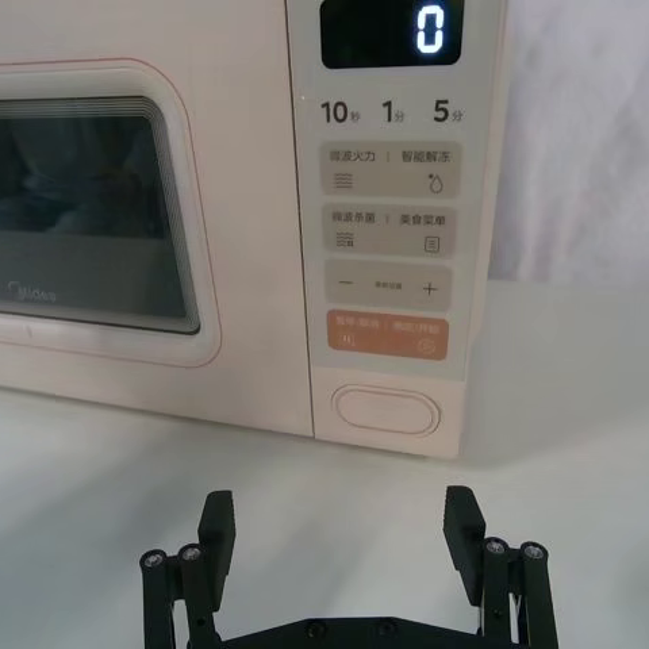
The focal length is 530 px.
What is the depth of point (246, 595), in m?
0.238
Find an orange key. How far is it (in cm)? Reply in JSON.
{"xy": [388, 333], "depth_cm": 25.6}
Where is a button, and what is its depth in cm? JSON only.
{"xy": [386, 410], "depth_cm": 27.9}
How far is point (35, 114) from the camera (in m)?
0.256
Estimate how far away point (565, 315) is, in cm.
43.8
